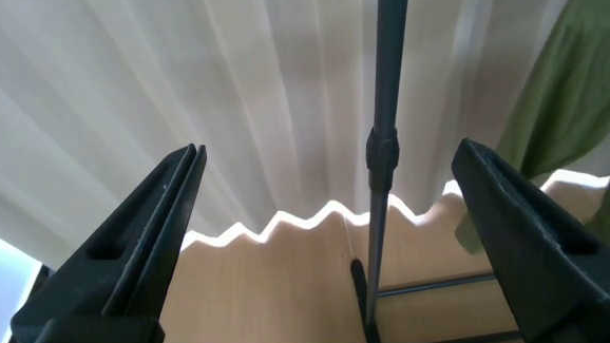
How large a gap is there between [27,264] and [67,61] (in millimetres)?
885

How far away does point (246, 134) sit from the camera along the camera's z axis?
0.82 m

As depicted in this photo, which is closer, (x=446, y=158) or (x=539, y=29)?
(x=539, y=29)

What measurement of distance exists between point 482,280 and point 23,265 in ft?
4.75

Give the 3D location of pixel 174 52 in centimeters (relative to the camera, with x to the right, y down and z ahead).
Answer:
(-24.6, -22.5, 64.3)

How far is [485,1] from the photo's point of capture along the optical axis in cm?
62.3

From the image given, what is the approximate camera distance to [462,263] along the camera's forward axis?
3.280 ft

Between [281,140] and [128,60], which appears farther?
[281,140]

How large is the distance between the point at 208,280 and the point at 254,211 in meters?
0.27

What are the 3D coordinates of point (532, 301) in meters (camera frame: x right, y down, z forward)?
(0.073, 0.042, 0.110)

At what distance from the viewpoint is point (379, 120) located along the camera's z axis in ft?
1.05

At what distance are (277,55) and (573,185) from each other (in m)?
1.01

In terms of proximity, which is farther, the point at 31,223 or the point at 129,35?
the point at 31,223

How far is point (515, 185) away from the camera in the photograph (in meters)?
0.11

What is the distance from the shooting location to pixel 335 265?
1.06 metres

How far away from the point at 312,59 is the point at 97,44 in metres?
0.40

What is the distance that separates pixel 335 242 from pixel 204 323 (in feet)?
1.52

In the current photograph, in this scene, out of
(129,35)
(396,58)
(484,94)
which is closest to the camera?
(396,58)

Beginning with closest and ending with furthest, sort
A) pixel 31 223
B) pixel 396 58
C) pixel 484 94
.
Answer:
pixel 396 58 < pixel 484 94 < pixel 31 223

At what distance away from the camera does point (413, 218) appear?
1112 millimetres

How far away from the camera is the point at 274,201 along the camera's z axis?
103.6 centimetres

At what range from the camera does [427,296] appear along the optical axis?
955 millimetres

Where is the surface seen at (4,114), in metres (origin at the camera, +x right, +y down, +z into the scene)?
(-0.632, -0.120, 0.712)
